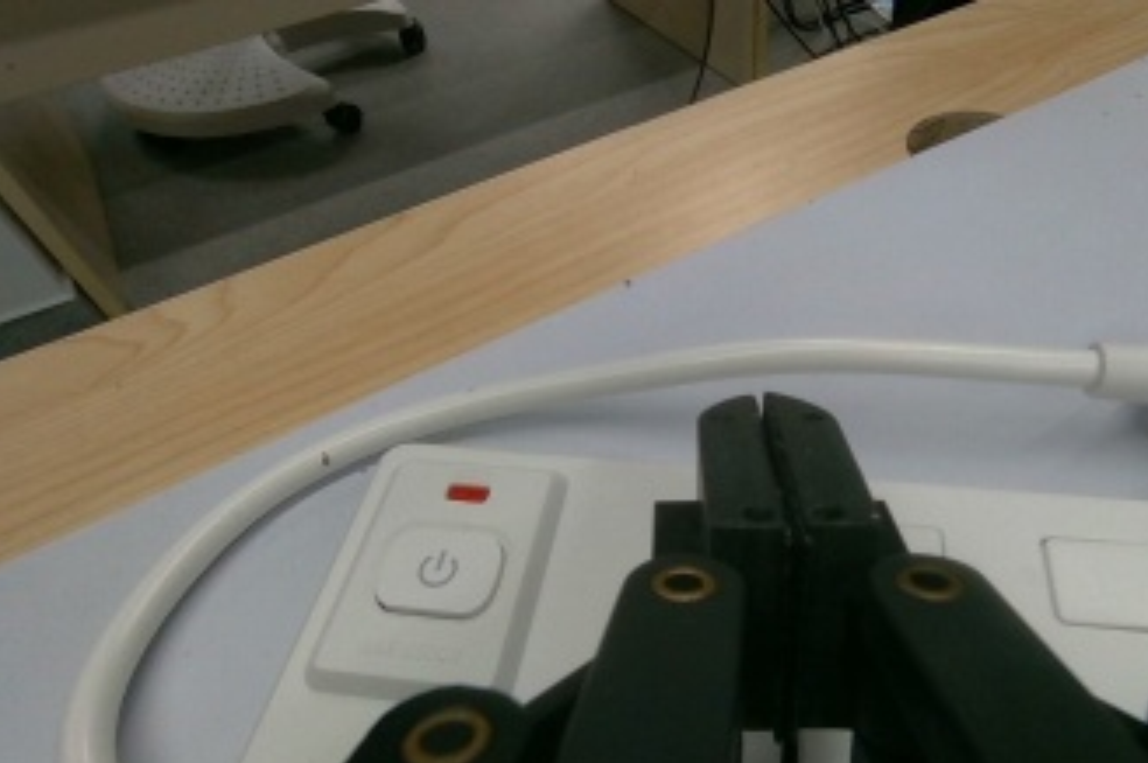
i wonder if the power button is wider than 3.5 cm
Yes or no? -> No
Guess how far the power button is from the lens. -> 11.1 cm
